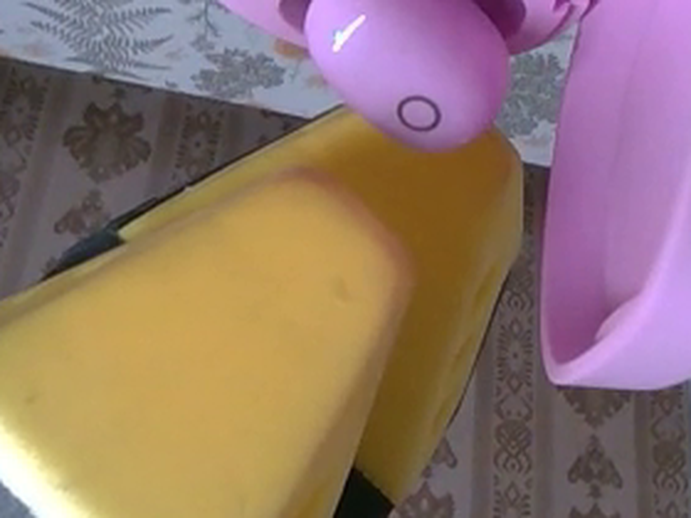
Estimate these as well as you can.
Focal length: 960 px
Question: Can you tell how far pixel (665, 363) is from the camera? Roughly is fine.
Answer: about 6 centimetres

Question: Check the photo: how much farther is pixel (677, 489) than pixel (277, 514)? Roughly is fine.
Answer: about 71 centimetres

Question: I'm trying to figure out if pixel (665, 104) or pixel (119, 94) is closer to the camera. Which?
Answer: pixel (665, 104)

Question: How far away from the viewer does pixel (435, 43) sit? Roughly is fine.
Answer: about 8 centimetres

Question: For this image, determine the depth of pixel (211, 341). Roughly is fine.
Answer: about 8 centimetres

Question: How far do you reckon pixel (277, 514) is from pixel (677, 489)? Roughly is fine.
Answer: about 78 centimetres

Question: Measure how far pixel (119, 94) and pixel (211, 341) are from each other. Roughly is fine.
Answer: about 74 centimetres

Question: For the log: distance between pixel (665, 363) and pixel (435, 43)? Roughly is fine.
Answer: about 4 centimetres

